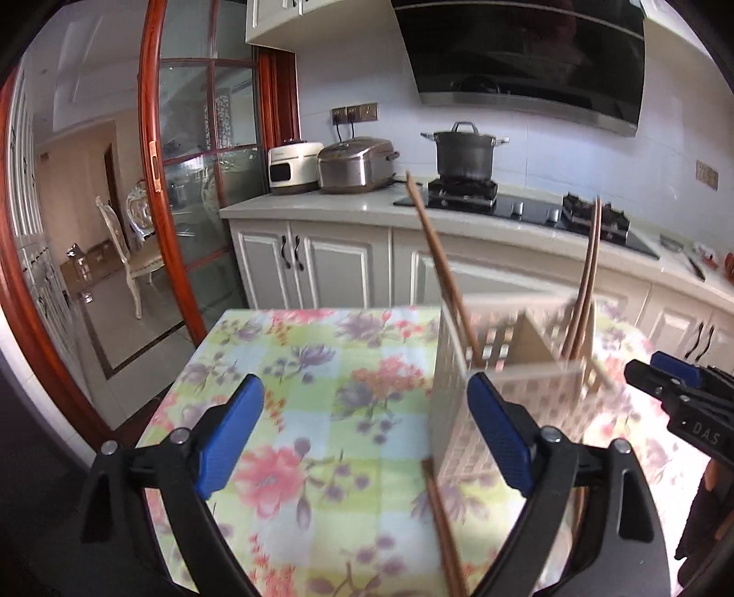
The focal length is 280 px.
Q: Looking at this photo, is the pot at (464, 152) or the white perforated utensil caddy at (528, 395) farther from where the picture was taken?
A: pot
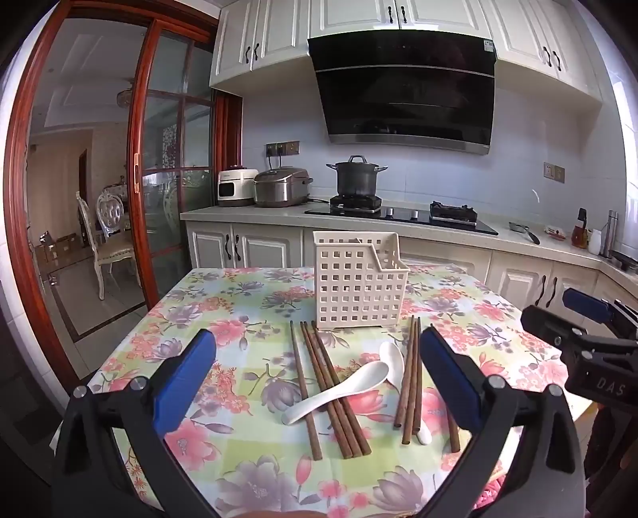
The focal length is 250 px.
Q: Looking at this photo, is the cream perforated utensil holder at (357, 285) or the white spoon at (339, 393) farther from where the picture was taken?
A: cream perforated utensil holder
